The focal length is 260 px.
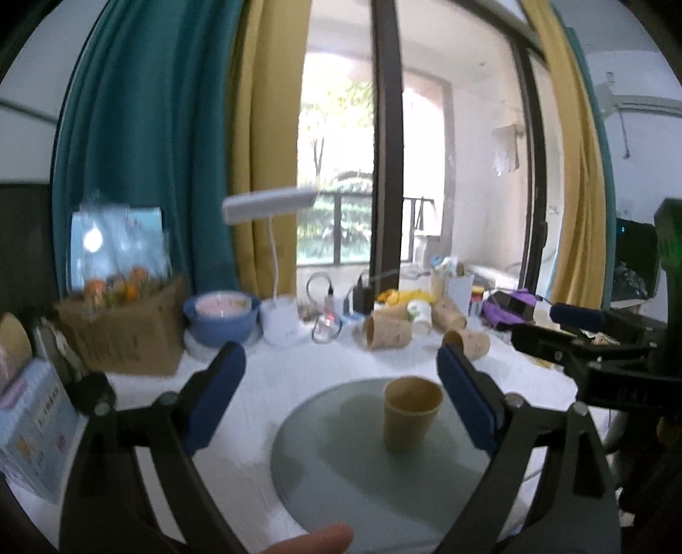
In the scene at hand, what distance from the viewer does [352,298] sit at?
2.180 ft

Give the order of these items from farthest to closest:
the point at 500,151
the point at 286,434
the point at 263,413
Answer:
the point at 500,151 > the point at 263,413 > the point at 286,434

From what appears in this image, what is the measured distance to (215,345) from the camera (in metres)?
0.460

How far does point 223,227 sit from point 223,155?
14.9 centimetres

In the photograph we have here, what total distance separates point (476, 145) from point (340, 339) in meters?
1.366

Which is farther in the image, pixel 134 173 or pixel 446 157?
pixel 446 157

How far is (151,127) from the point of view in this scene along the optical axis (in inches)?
15.48

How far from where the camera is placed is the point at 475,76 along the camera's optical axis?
3.498 feet

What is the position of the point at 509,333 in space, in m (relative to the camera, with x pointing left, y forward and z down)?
(-0.418, 0.535, 0.144)

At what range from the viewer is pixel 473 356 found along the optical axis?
432 millimetres

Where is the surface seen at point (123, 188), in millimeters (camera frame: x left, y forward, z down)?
(483, 411, -195)

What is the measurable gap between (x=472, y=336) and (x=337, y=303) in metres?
0.301

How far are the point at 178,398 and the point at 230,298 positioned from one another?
20.23 inches

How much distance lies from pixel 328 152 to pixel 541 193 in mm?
1054

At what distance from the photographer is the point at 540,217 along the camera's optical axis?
0.945 m

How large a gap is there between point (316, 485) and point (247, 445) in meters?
0.105

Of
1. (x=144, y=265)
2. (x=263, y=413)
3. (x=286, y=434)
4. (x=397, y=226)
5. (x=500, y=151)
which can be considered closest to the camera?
(x=286, y=434)

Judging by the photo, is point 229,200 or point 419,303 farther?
point 419,303

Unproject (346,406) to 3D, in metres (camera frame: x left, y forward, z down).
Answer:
(-0.010, 0.358, 0.196)

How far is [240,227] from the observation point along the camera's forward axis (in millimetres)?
509

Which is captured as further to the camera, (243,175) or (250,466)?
(243,175)

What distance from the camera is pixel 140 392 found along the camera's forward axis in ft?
1.014

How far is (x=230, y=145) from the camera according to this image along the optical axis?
436mm
